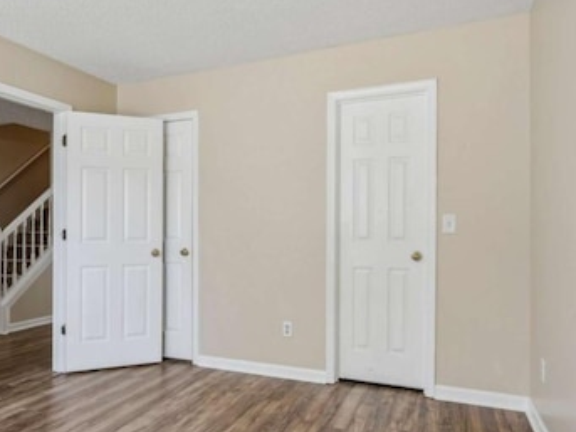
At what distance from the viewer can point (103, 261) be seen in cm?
350

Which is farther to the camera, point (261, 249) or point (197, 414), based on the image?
point (261, 249)

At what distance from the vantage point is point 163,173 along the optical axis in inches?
155

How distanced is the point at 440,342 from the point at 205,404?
1.59 metres

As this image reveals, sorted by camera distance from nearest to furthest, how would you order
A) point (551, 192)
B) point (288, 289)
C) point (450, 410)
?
point (551, 192)
point (450, 410)
point (288, 289)

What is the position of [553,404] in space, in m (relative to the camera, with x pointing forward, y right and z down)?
(2.29, 1.23, 0.90)

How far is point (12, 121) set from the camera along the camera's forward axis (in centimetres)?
555

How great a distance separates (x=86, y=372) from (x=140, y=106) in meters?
2.31

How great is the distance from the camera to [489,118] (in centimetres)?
310

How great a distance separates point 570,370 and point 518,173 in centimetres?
136

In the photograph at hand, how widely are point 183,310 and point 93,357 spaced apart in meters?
0.83

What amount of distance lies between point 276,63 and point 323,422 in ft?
8.48

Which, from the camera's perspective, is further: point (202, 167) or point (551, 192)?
point (202, 167)

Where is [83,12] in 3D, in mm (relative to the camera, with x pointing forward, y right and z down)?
(2710, -1251, -1223)

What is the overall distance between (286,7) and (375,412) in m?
2.49

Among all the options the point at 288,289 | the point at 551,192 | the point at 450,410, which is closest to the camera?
the point at 551,192

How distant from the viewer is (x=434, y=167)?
10.4 feet

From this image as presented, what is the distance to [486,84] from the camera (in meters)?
3.12

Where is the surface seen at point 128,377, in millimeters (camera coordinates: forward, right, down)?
(3292, -1229, 1237)

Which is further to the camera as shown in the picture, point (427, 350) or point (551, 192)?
point (427, 350)

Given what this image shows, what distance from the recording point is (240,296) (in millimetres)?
3617

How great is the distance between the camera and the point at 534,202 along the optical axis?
285 centimetres

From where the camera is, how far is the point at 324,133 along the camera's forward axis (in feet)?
11.3
